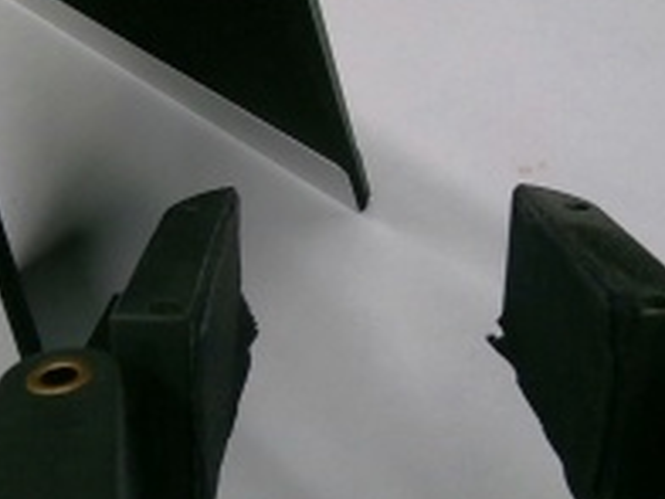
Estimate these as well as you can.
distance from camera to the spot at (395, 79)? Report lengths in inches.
~8.6 inches
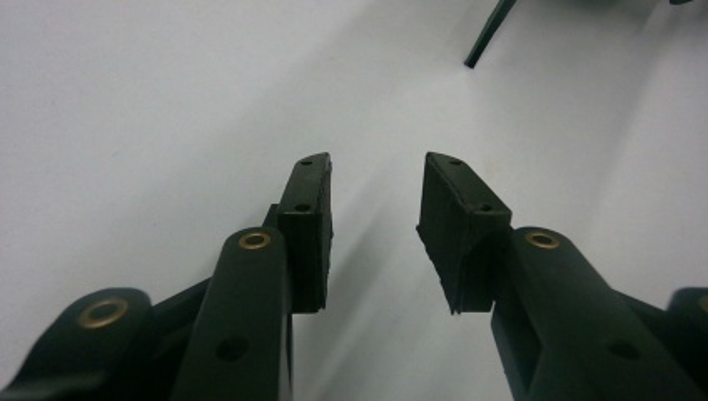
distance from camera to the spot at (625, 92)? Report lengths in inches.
~7.5 inches
